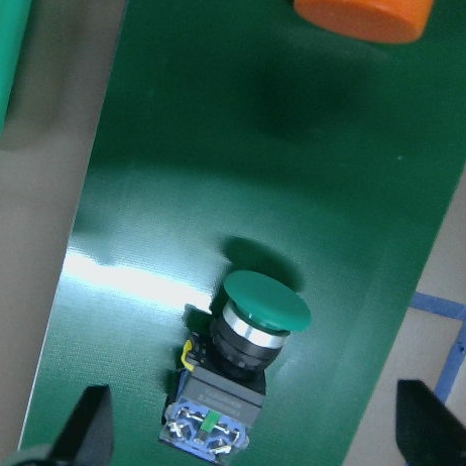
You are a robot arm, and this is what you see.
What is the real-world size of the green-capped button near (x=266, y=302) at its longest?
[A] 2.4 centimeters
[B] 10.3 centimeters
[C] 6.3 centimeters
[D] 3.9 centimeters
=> D
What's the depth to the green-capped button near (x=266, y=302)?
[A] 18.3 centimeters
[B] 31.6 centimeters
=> A
